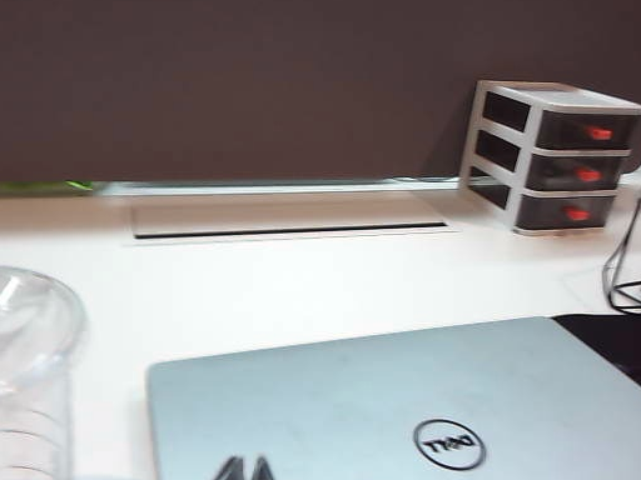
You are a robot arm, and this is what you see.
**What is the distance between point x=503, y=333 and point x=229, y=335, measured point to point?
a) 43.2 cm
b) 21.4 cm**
b

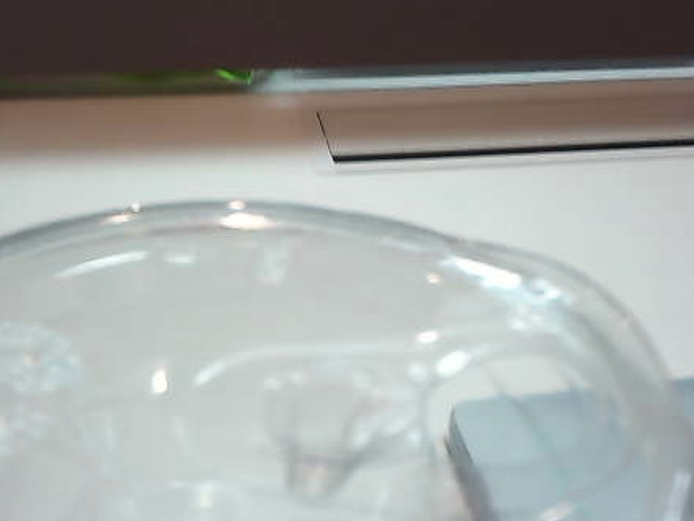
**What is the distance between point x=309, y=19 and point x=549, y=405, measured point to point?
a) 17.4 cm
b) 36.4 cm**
b

